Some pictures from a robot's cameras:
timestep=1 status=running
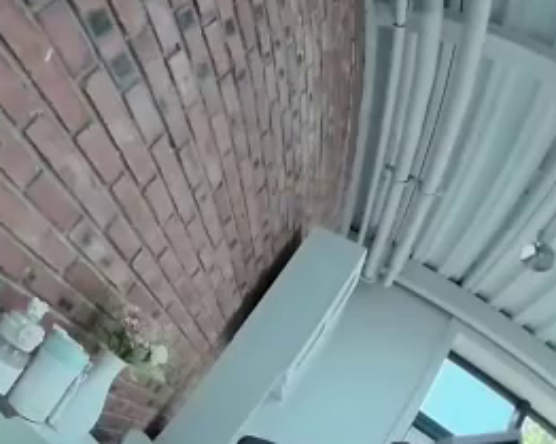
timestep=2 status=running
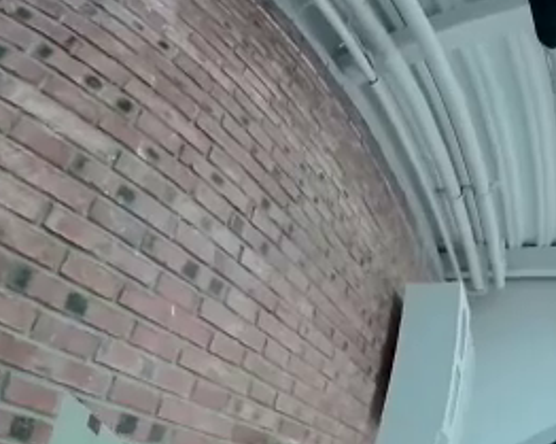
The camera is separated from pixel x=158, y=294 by 0.6 metres.
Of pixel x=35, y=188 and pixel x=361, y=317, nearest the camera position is pixel x=35, y=188.
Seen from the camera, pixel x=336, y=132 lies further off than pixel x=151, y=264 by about 0.8 metres.
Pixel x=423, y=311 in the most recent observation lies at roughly 1.4 metres from the camera.
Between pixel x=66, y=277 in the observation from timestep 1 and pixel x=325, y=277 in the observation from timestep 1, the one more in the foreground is pixel x=66, y=277 in the observation from timestep 1.
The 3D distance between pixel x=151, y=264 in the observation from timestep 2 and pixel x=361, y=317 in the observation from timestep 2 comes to 1.0 metres.
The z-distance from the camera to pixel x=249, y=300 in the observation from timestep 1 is 1.4 metres.
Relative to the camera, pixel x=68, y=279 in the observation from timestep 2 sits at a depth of 0.5 metres.
